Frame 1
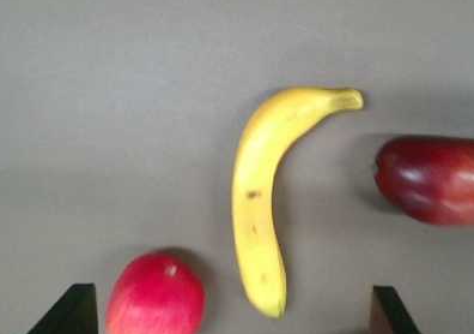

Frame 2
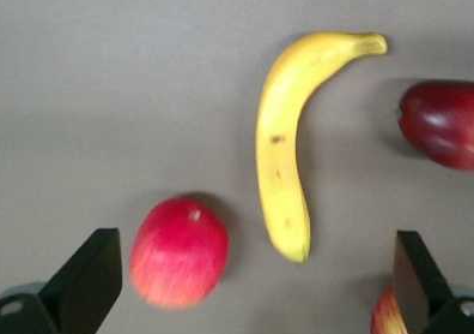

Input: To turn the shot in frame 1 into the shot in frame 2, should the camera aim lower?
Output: Yes.
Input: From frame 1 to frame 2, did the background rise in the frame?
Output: Yes.
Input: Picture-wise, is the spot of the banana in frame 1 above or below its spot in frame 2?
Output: Below.
